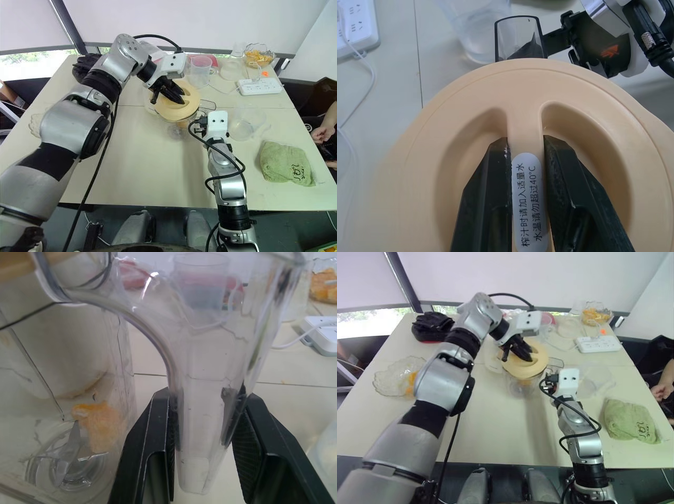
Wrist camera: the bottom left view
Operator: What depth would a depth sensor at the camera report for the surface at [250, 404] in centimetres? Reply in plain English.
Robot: About 7.1 centimeters.
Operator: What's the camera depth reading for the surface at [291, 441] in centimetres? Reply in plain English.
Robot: Its depth is about 6.1 centimeters.
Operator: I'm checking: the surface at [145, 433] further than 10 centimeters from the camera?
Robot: No
